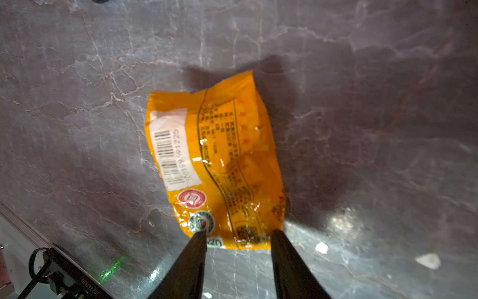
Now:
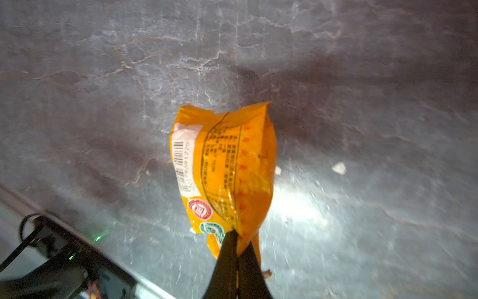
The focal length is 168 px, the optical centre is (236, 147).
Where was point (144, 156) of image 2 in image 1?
[145, 205]
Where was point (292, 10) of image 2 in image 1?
[355, 12]
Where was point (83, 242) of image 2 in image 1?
[91, 281]
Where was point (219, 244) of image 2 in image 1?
moved
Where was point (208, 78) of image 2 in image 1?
hidden
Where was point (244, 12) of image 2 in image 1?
[271, 21]
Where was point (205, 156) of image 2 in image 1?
moved
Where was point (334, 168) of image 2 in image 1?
[420, 259]
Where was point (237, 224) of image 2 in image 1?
moved
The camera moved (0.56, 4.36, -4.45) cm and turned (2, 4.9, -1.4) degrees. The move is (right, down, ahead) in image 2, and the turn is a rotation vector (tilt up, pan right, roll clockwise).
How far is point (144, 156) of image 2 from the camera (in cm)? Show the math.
Match in image 1: (145, 205)
Lens distortion: small
Corrected for the turn = (145, 205) rotated by (-2, -4.9, 1.4) degrees = (122, 212)
Parallax in y = 212 - 156 = 56 px
Pixels from centre = 212 - 147 = 65 px
Depth = (focal length * move down - pixels from centre * move ahead) / parallax = (168 * 4.36 - 65 * (-4.45)) / 56 = (732.48 - (-289.25)) / 56 = 1021.73 / 56 = 18.2 cm
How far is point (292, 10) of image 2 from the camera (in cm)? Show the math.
Match in image 1: (355, 12)
Lens distortion: small, but non-square pixels can throw off triangulation
Depth by eye ~ 12.4 cm
